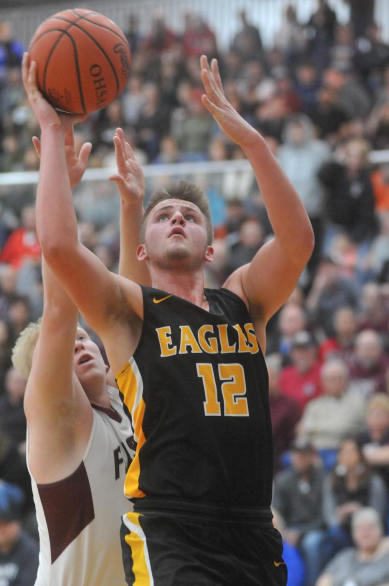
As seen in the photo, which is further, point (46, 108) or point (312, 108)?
point (312, 108)

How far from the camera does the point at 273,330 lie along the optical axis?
20691 mm

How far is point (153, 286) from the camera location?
761 cm

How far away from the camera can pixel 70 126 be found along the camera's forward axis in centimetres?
758

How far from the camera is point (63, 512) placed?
7.78 m

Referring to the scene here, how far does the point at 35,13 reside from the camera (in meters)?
42.4

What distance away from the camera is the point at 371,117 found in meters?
24.6

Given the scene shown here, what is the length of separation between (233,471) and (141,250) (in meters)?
1.37

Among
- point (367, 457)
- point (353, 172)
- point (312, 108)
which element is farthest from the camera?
point (312, 108)

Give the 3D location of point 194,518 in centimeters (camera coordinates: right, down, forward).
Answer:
(0, 79, 658)

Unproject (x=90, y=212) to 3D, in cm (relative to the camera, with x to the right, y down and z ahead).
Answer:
(-124, -96, 2250)

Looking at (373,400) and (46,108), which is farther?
(373,400)

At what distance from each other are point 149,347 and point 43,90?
3.78 ft

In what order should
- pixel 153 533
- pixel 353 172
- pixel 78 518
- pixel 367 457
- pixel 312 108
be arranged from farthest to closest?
pixel 312 108 > pixel 353 172 > pixel 367 457 > pixel 78 518 > pixel 153 533

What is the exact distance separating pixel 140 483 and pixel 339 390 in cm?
1105

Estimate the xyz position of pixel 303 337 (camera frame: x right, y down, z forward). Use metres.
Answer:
(1.11, 0.45, 19.23)

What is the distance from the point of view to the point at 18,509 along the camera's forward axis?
17719 mm

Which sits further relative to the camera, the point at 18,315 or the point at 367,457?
the point at 18,315

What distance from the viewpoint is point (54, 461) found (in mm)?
7791

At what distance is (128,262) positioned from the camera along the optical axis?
8.52 meters

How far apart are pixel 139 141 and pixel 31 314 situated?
5.59 m

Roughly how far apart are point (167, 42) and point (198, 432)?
2762 centimetres

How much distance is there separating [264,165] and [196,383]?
3.21ft
